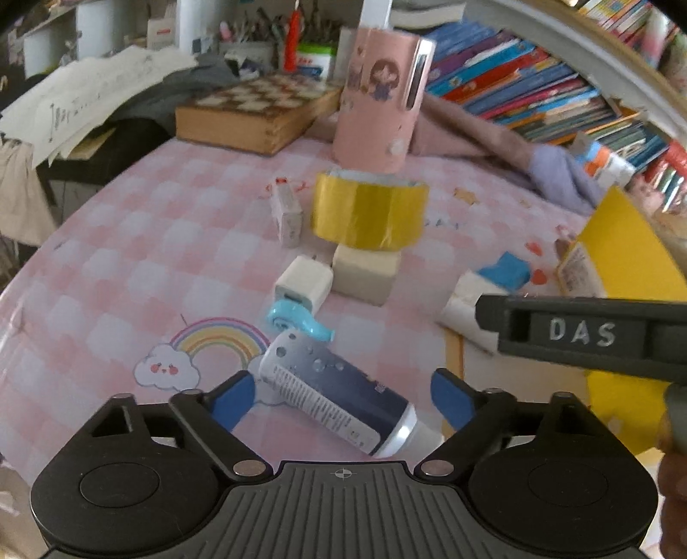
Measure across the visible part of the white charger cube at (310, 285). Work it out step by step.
Actual size ≈ 3.0 cm
Endpoints: (282, 274), (328, 293)
Size in pixels = √((328 - 282)² + (293 - 274)²) = 50 px
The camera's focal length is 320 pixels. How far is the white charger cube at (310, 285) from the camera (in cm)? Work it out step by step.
Depth = focal length · actual size / size in pixels = 320 · 3.0 / 50 = 19.2 cm
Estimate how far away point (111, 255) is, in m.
0.201
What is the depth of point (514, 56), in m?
0.379
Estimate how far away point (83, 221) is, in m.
0.220
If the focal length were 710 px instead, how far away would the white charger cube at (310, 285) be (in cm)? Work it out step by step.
Depth = focal length · actual size / size in pixels = 710 · 3.0 / 50 = 42.6 cm
